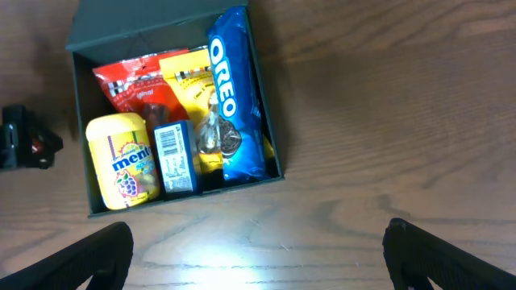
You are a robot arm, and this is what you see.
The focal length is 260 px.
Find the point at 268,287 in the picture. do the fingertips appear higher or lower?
The fingertips are higher in the picture.
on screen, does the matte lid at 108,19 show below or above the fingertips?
In the frame, the matte lid at 108,19 is above the fingertips.
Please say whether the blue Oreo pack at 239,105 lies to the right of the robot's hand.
no
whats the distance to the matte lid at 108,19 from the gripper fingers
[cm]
The fingertips are 29.6 cm from the matte lid at 108,19.
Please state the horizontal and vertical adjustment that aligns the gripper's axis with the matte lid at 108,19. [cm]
The in-plane displacement from the gripper axis to the matte lid at 108,19 amounts to 16.0 cm left and 7.7 cm up.
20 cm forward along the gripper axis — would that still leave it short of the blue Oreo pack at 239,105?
no
